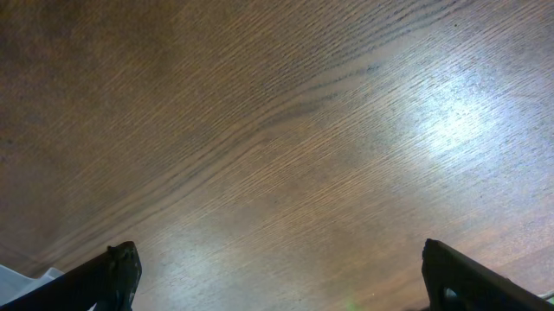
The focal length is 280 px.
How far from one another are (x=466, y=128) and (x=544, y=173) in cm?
9.9

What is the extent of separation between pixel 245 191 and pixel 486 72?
209mm

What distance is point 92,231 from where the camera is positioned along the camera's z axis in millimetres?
265

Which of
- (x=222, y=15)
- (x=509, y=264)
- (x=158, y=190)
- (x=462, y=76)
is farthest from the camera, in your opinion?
(x=509, y=264)

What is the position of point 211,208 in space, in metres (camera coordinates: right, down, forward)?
(-0.057, 0.050, 0.257)

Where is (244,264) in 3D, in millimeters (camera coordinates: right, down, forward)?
(-31, 116, 295)

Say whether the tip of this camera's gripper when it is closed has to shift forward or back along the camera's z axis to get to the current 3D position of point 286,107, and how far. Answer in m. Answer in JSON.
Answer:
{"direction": "forward", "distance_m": 0.118}

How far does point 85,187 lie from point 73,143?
0.043 m

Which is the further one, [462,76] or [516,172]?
[516,172]

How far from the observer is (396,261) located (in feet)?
0.988

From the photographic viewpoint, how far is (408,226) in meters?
0.277

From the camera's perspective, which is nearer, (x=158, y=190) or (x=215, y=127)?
(x=215, y=127)

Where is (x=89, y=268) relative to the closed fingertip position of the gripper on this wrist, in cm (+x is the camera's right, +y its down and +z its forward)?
(-5.1, -0.3, -1.8)

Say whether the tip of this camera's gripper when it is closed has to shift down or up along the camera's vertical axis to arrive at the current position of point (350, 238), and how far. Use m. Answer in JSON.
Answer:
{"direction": "down", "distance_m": 0.049}

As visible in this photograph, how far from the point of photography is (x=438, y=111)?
0.218 meters

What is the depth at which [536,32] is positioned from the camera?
0.192 metres

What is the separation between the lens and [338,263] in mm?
299

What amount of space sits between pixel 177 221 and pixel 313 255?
0.142 metres

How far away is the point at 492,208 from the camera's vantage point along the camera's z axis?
0.269 metres

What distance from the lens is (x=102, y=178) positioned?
0.237m

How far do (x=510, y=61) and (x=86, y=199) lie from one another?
14.06 inches

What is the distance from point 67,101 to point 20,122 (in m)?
0.044

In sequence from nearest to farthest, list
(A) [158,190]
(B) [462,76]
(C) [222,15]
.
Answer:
(C) [222,15] < (B) [462,76] < (A) [158,190]

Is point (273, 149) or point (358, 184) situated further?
point (358, 184)

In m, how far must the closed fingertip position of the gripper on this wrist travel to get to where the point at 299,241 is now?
0.195

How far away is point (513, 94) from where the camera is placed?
0.700 ft

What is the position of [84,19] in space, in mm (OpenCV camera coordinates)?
(-122, -87, 178)
